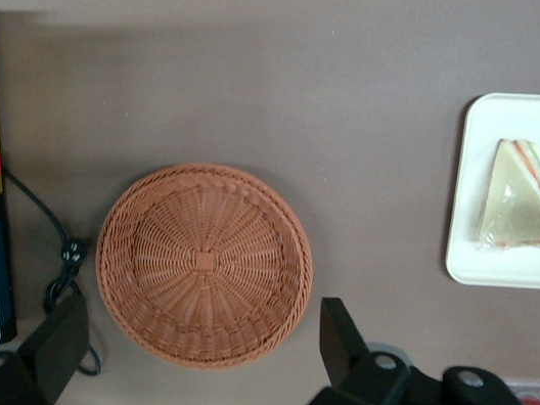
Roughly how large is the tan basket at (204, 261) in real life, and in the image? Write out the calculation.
Real span ≈ 28.8 cm
Opposite edges: (96, 265), (311, 265)
Span in the image = 311 − 96 = 215 px
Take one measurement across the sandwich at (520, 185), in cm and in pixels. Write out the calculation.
Real span ≈ 13.8 cm
Opposite edges: (520, 140), (520, 244)
Span in the image = 244 − 140 = 104 px
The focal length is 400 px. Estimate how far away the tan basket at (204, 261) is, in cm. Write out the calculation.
Depth = focal length × real span ÷ span in the image = 400 × 28.8 ÷ 215 = 53.6 cm
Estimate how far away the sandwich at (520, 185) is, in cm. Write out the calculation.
Depth = focal length × real span ÷ span in the image = 400 × 13.8 ÷ 104 = 53.1 cm
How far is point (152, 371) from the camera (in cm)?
62.4
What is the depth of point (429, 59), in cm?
52.0
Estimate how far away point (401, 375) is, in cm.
9.8
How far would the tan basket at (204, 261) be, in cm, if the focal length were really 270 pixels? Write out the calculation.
Depth = focal length × real span ÷ span in the image = 270 × 28.8 ÷ 215 = 36.2 cm
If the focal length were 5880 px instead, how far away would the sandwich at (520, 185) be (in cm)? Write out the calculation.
Depth = focal length × real span ÷ span in the image = 5880 × 13.8 ÷ 104 = 780.2 cm
